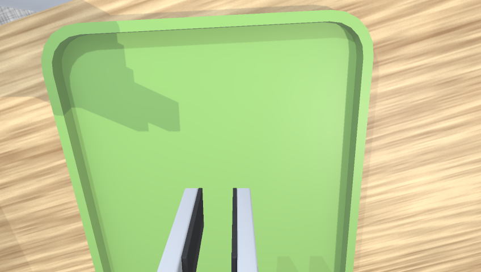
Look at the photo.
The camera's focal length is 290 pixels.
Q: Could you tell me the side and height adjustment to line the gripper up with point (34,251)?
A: 15.7cm left and 9.2cm down, then it's aligned.
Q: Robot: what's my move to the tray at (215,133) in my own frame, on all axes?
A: Estimate: 0.6cm left, 1.0cm up and 7.8cm forward.
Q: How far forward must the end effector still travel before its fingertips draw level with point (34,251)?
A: Point (34,251) is 8.0cm ahead.
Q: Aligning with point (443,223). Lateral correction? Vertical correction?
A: You'd go 17.6cm right and 6.9cm down.
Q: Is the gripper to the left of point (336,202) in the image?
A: Yes
